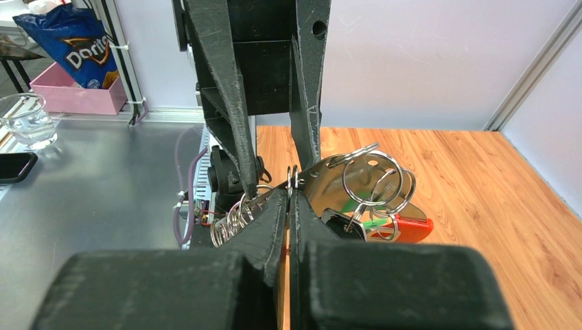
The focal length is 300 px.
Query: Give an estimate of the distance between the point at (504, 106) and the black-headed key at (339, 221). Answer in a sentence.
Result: The distance separating the point at (504, 106) and the black-headed key at (339, 221) is roughly 942 mm.
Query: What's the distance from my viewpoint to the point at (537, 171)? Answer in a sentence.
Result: The point at (537, 171) sits 744 mm from the camera.
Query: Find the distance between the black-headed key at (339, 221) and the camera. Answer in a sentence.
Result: By my estimate, the black-headed key at (339, 221) is 134 mm from the camera.
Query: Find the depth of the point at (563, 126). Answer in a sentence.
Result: The range from the camera to the point at (563, 126) is 700 mm.
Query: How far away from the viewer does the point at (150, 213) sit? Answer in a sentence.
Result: In camera coordinates, the point at (150, 213) has a depth of 548 mm.
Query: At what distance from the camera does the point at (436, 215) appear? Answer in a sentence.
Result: Measured from the camera, the point at (436, 215) is 612 mm away.
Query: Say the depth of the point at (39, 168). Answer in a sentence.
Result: From the lens, the point at (39, 168) is about 595 mm away.
